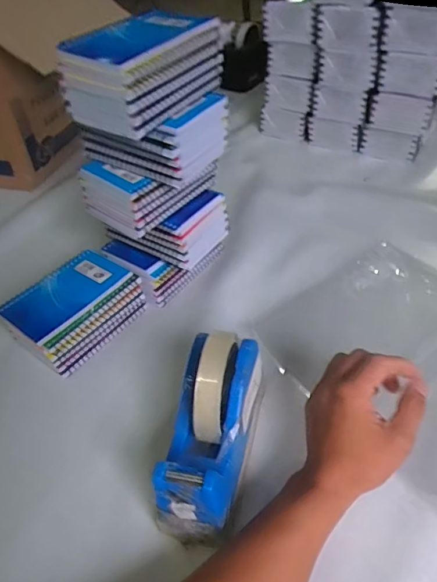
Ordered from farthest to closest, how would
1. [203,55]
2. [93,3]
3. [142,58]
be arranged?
[93,3] → [203,55] → [142,58]

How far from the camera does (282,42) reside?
73.7cm

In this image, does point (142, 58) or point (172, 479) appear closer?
point (172, 479)

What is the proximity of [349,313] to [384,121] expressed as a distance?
375 millimetres

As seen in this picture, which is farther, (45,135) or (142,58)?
(45,135)

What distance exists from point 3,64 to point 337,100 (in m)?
0.536

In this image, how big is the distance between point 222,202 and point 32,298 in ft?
0.793

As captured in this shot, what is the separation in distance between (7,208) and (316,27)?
57.2 centimetres

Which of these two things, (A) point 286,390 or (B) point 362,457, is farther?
(A) point 286,390

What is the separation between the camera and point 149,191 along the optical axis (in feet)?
1.443

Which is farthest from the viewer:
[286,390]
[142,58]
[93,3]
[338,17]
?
[93,3]

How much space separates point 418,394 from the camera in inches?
13.20

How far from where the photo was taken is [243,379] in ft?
1.210

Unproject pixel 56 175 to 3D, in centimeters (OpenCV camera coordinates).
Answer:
(-30.3, -21.7, 82.3)

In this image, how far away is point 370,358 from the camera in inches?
13.97

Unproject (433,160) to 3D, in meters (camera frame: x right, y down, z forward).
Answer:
(0.378, -0.230, 0.772)

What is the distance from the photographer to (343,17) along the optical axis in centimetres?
65.5

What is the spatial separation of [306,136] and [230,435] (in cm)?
63.6

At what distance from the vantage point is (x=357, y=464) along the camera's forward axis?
319 millimetres

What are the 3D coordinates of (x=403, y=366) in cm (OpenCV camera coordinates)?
(14.8, 6.1, 35.2)

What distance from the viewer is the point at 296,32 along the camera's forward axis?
0.715m

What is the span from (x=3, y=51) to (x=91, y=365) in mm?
498

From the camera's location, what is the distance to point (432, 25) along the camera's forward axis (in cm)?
60.8
